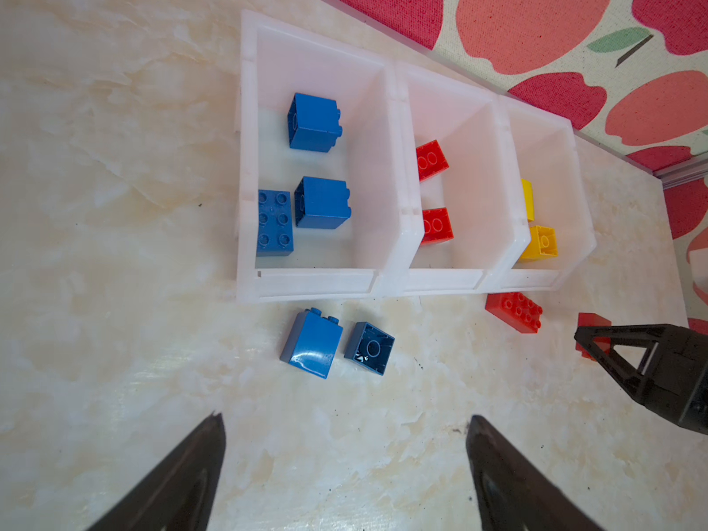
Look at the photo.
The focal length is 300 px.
The camera is separated from the spot at 40,321 by 7.1 in.
The distance separating the spot at 309,356 and the spot at 148,421 is roughly 4.4 in.
Weighing the spot at 63,28 against the spot at 686,442 for camera distance, the nearer is the spot at 63,28.
Measured point to point, the spot at 25,32 and the spot at 686,442 are 34.8 in apart.
Measured from the camera, the spot at 25,32 is 7.9 in away.
From where the picture was taken, the spot at 105,505 is about 7.1 in away.
The actual distance between the spot at 105,505 and the spot at 40,321 is close to 4.5 in.
Measured from the camera, the spot at 309,356 is 8.5 in away.
